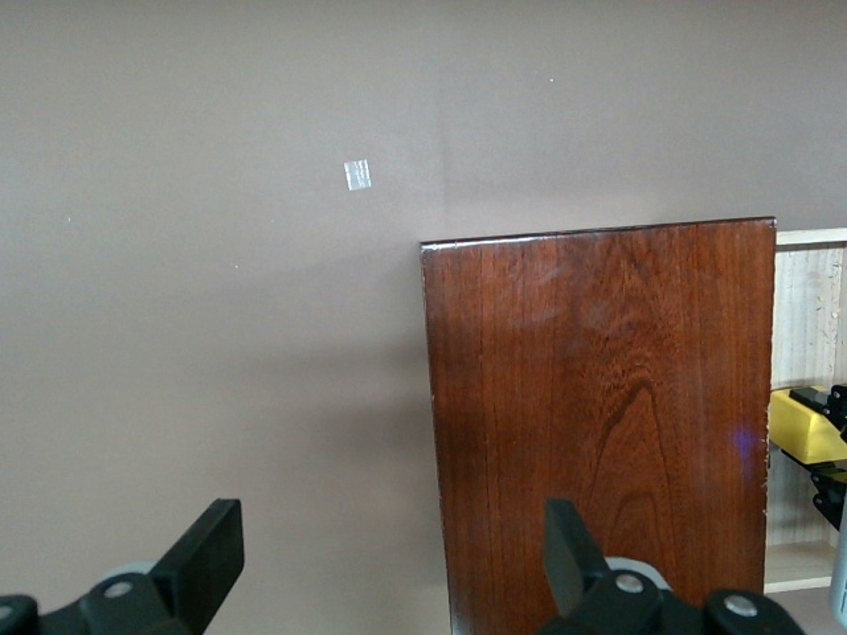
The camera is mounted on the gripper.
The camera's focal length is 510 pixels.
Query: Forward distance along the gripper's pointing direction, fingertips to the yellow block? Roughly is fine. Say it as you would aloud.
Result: Eleven inches
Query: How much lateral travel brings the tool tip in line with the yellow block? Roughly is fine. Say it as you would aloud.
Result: Thirteen inches right
